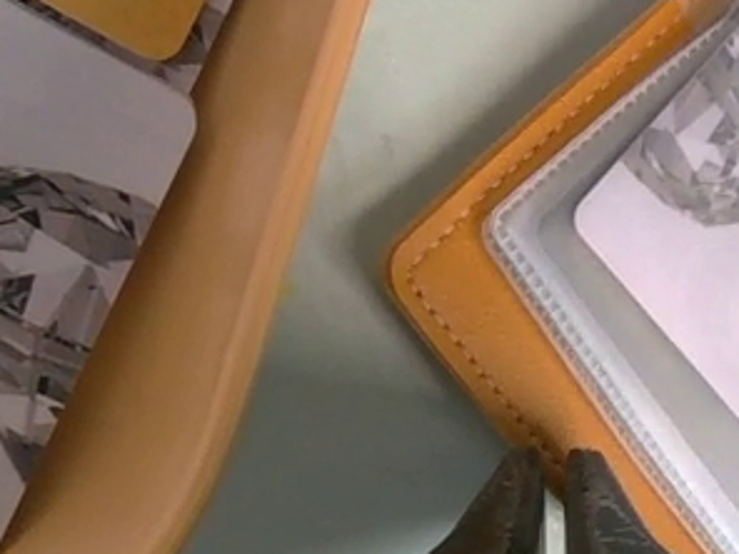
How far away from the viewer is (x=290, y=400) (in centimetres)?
13.9

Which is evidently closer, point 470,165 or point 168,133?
point 168,133

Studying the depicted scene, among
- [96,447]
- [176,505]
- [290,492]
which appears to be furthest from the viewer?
[290,492]

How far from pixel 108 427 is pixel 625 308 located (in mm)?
71

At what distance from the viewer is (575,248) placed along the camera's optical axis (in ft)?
0.472

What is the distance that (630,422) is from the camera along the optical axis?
5.83 inches

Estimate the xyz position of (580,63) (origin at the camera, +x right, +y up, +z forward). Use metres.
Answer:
(0.030, 0.030, 0.152)

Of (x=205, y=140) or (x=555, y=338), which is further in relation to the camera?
(x=555, y=338)

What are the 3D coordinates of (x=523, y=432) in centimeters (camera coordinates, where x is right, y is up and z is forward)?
(2.1, -2.2, 14.7)

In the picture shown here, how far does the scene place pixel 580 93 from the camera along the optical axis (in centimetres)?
14.6

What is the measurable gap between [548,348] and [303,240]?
3.6cm

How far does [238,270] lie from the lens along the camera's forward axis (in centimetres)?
9.8

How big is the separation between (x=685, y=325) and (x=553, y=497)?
3.1cm

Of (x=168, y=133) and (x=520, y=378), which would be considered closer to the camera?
(x=168, y=133)

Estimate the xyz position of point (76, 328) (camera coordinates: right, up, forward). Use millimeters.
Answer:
(-30, -6, 118)

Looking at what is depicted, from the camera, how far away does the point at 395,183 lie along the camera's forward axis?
0.470 ft

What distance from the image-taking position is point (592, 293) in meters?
0.145

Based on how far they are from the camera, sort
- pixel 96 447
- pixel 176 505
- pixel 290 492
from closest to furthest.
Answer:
pixel 176 505, pixel 96 447, pixel 290 492

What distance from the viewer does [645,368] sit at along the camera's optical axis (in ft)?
0.485

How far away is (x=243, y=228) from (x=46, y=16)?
0.034 meters

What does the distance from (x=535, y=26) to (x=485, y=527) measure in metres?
0.074

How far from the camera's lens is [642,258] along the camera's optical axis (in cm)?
14.6
